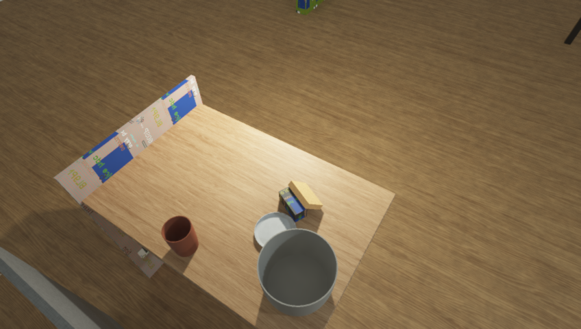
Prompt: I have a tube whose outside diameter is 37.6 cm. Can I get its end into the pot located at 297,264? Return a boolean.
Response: false

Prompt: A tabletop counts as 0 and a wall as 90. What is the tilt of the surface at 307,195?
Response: ~43°

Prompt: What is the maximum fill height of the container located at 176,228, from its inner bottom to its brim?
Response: ~10.8 cm

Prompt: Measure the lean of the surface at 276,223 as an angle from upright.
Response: ~90°

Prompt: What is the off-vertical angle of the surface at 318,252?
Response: ~7°

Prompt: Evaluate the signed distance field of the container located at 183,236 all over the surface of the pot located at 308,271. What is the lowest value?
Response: ~22.4 cm

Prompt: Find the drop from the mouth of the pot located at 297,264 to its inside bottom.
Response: ~13.7 cm

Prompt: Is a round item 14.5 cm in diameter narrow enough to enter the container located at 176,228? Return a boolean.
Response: false

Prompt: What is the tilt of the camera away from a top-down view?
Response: ~39°

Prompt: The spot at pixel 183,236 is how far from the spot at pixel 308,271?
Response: ~41.7 cm

